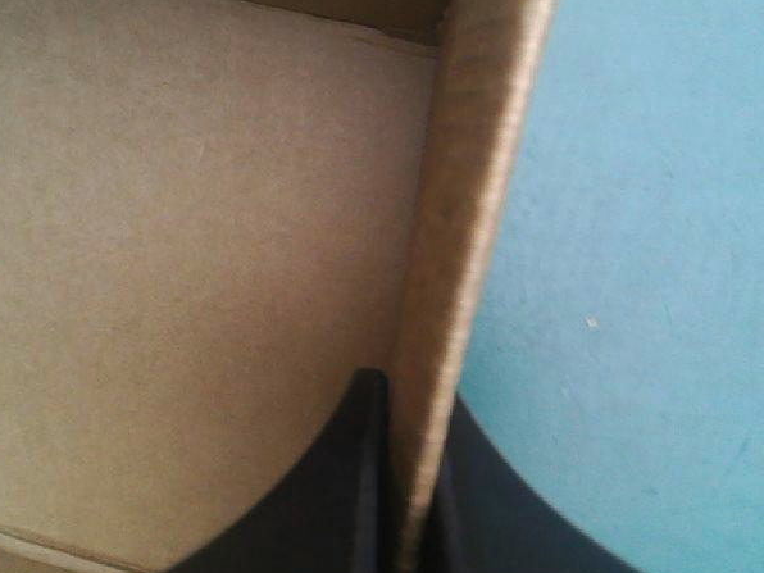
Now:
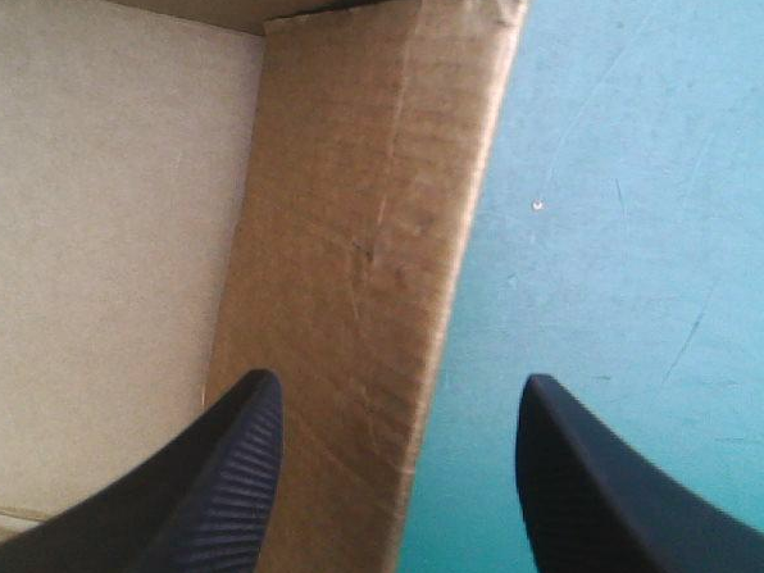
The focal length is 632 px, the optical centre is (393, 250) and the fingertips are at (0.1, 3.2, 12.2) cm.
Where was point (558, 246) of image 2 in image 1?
[609, 361]
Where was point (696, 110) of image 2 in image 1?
[742, 250]
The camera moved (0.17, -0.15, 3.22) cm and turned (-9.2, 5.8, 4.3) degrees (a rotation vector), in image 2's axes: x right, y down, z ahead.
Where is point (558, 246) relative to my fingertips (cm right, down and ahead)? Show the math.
Same point in image 1: (609, 361)
Lens distortion: small
With the camera's turn undone = (609, 361) rotated by (9.2, -5.8, -4.3) degrees = (541, 243)
Parallax in x = 541 - 558 = -17 px
Pixels from centre = 541 - 393 = 148 px
Depth = (focal length * move right - pixels from centre * move ahead) / parallax = (632 * 0.17 - 148 * 3.22) / (-17) = (107.44 - 476.56) / (-17) = -369.12 / (-17) = 21.7 cm
Right of the camera = (x - centre x) * depth / focal length = (558 - 393) * 21.7 / 632 = 5.7 cm
Down from the camera = (y - centre y) * depth / focal length = (246 - 250) * 21.7 / 632 = -0.1 cm
From the fingertips = (right, down, depth) - fingertips = (5.7, -0.1, 21.7) - (0.1, 3.2, 12.2) = (5.6, -3.3, 9.5) cm
Between the fingers? no
